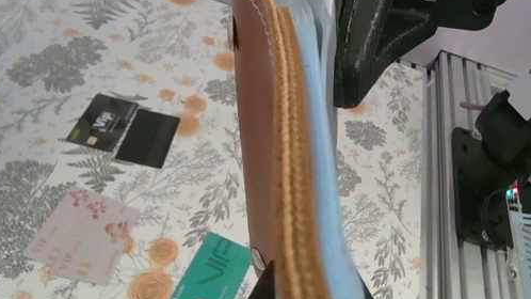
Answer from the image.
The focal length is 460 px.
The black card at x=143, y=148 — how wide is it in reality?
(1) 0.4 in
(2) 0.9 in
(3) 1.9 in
(3)
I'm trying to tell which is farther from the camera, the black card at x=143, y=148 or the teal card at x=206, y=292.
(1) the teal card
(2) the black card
(2)
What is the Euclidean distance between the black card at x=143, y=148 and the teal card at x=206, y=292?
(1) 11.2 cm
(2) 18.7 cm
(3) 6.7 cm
(2)
